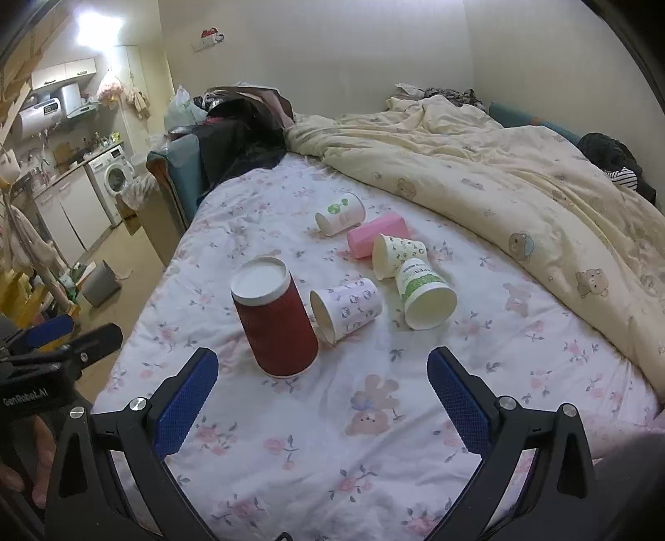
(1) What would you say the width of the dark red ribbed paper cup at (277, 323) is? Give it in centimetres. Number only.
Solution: 6.4
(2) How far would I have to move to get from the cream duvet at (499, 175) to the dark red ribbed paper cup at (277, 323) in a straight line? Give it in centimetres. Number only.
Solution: 61.3
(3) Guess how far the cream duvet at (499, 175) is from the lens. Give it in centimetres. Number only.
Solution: 48.3
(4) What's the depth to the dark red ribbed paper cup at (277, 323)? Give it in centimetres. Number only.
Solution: 23.5
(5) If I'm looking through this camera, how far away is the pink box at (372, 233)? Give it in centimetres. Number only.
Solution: 40.7
